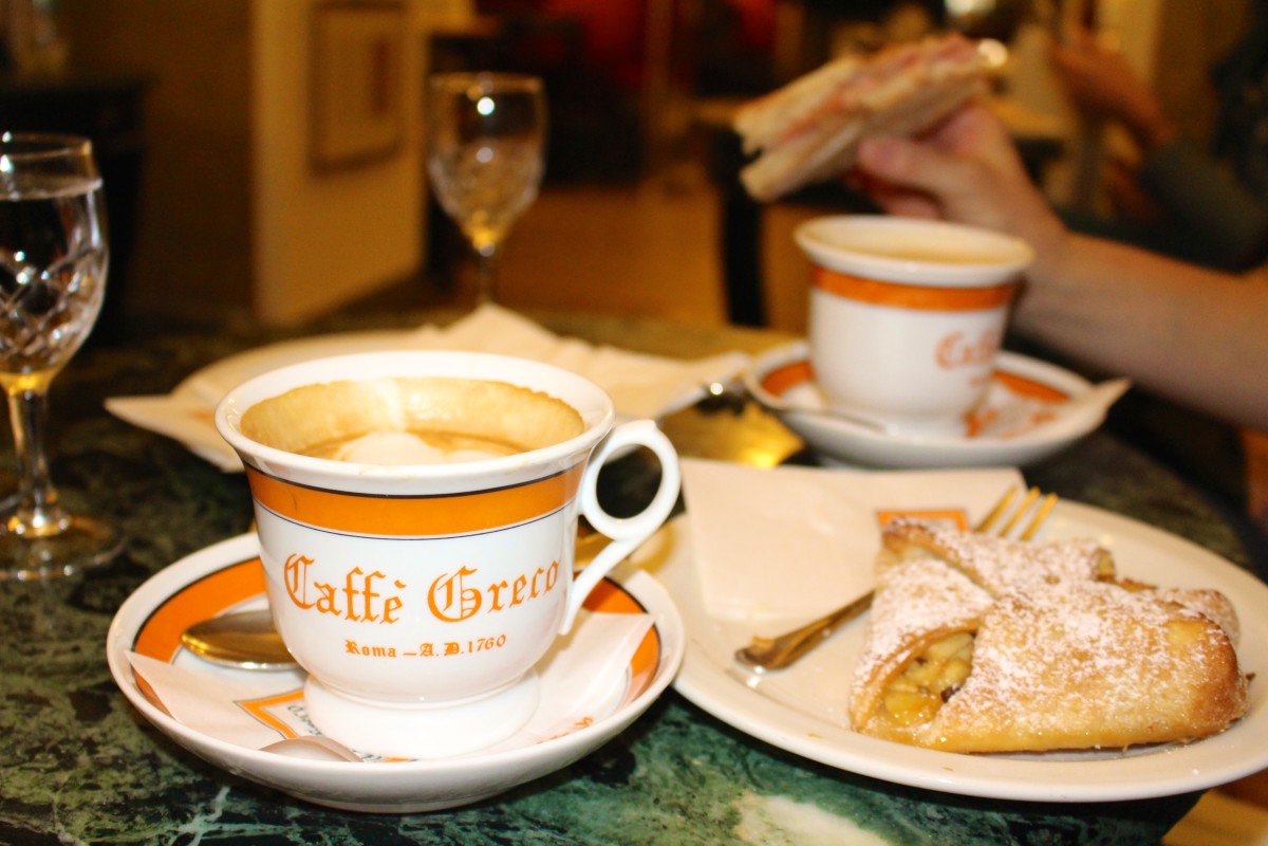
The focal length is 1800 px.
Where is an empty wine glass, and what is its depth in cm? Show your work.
Position in the image: (486, 159)
Edge pixels: (486, 72), (486, 300)
Size in pixels = 300 - 72 = 228 px
Actual size ≈ 10.6 cm
Distance from the camera = focal length * actual size / size in pixels = 1800 * 10.6 / 228 = 83.7 cm
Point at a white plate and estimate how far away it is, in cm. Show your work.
Position in the image: (395, 777)
Edge pixels: (107, 656), (629, 722)
Size in pixels = sqrt((629 - 107)^2 + (722 - 656)^2) = 526 px
Actual size ≈ 13.7 cm
Distance from the camera = focal length * actual size / size in pixels = 1800 * 13.7 / 526 = 46.9 cm
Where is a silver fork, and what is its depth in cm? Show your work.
Position in the image: (844, 614)
Edge pixels: (748, 667), (1055, 495)
Size in pixels = sqrt((1055 - 748)^2 + (667 - 495)^2) = 352 px
Actual size ≈ 10.6 cm
Distance from the camera = focal length * actual size / size in pixels = 1800 * 10.6 / 352 = 54.2 cm
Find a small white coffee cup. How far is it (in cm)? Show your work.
Position in the image: (429, 534)
Edge pixels: (368, 751), (486, 355)
Size in pixels = sqrt((486 - 368)^2 + (751 - 355)^2) = 413 px
Actual size ≈ 10.8 cm
Distance from the camera = focal length * actual size / size in pixels = 1800 * 10.8 / 413 = 47.1 cm
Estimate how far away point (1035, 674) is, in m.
0.495
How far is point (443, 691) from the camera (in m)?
0.475
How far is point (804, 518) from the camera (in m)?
0.615
